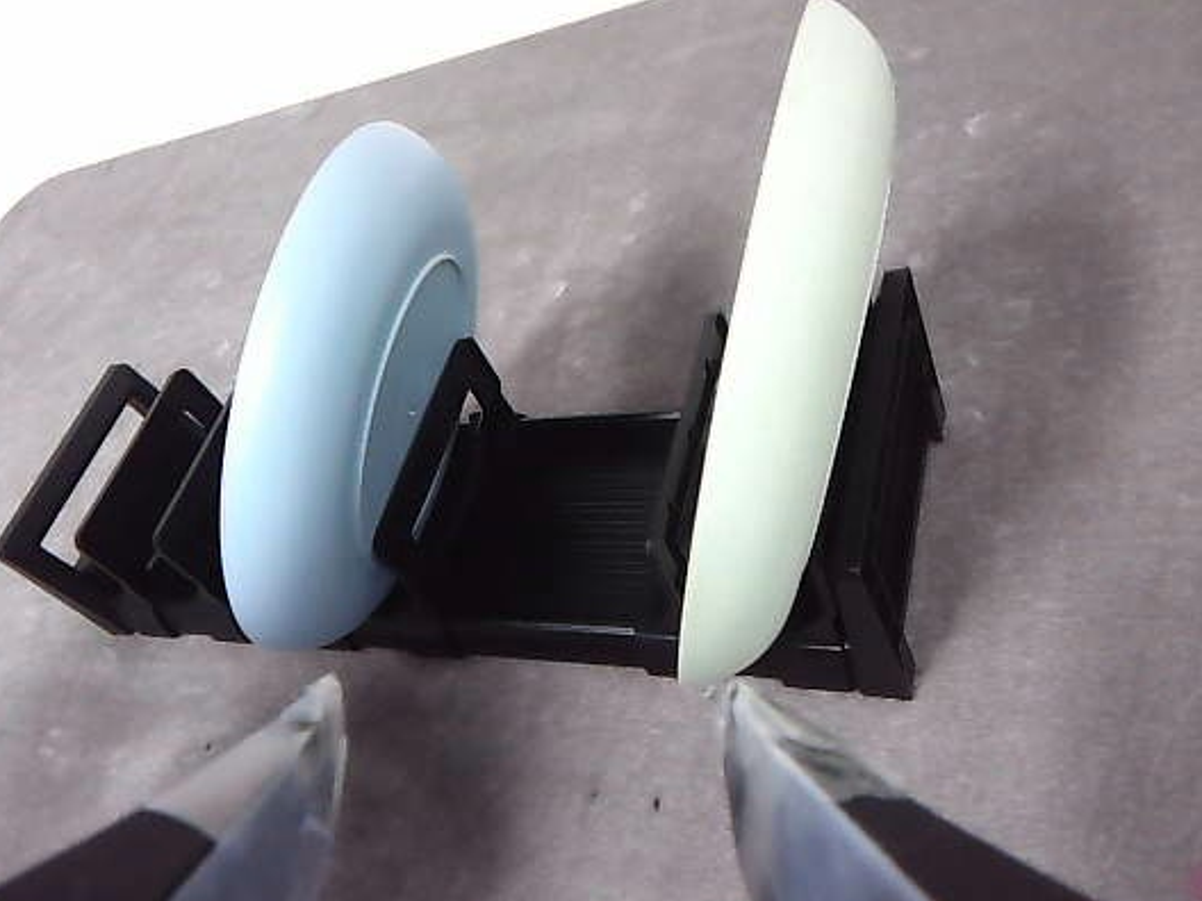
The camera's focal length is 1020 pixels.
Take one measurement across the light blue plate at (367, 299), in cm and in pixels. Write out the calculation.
Actual size ≈ 18.0 cm
Edges: (261, 642), (421, 139)
Size in the image = √((421 − 261)² + (642 − 139)²) = 528 px
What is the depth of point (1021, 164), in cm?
44.7
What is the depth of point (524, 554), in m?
0.440
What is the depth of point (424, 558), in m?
0.407
